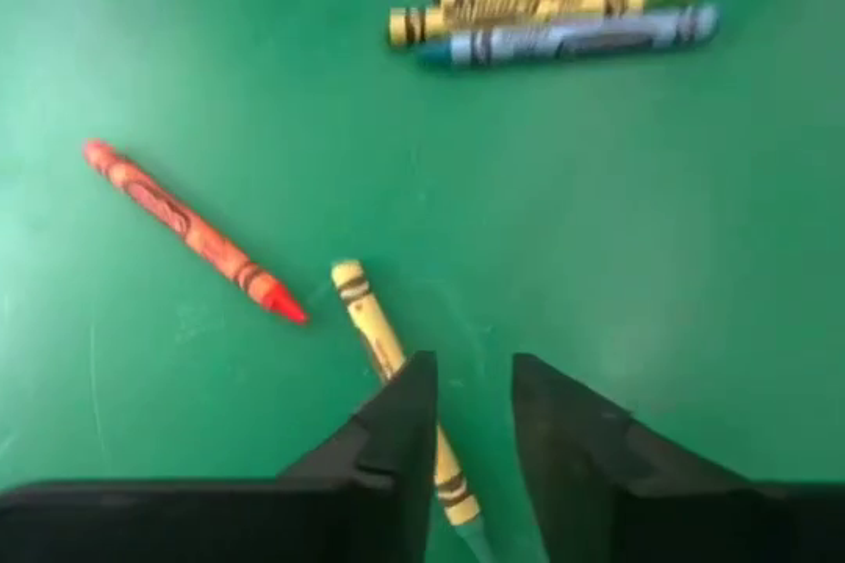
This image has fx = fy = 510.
Prompt: If the red crayon at (191,235) is the target, is a rightward correction in the camera view the wrong move?
Response: Yes.

Prompt: To slide the red crayon at (191,235) away from the yellow crayon at (371,321), which way should I push it, left or right, from the camera's view?
Response: Left.

